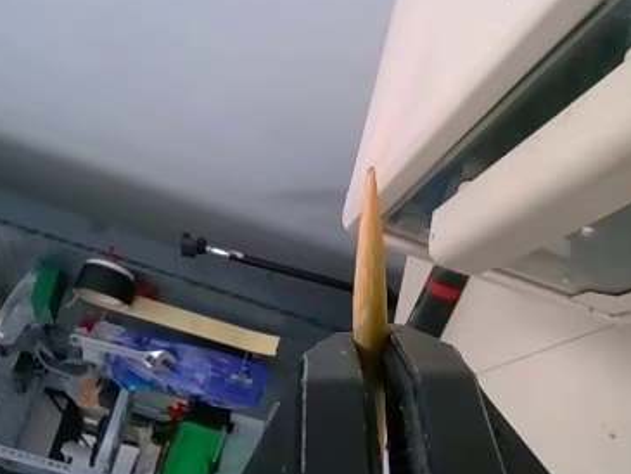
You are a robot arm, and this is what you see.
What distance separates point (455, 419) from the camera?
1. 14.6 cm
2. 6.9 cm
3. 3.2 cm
2

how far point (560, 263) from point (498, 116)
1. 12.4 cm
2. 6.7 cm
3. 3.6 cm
1

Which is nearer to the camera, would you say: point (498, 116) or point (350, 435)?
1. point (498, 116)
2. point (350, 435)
2

